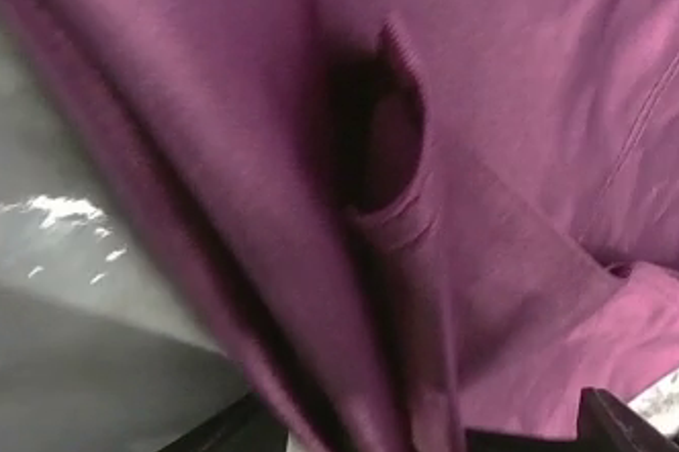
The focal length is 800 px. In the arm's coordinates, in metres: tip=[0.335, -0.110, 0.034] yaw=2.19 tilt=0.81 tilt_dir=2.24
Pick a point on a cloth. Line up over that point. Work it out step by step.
Cloth: at (463, 217)
Going straight down, the gripper lands at: (347, 341)
Gap right in the picture: about 0.029 m
Gap up in the picture: about 0.018 m
Picture right, in the arm's axes = (cos(yaw), sin(yaw)) = (cos(2.19), sin(2.19)) = (-0.580, 0.814)
Picture up, in the arm's axes = (-sin(yaw), cos(yaw)) = (-0.814, -0.580)
Move = gap right * picture right + gap up * picture up = 0.029 * (-0.580, 0.814) + 0.018 * (-0.814, -0.580) = (-0.031, 0.013) m
Target = tip + move = (0.335, -0.110) + (-0.031, 0.013) = (0.304, -0.097) m
Distance to move = sqrt((-0.031)^2 + 0.013^2) = 0.034 m
Lined up before moving (within 0.02 m)? 0.034 >= 0.02, so no
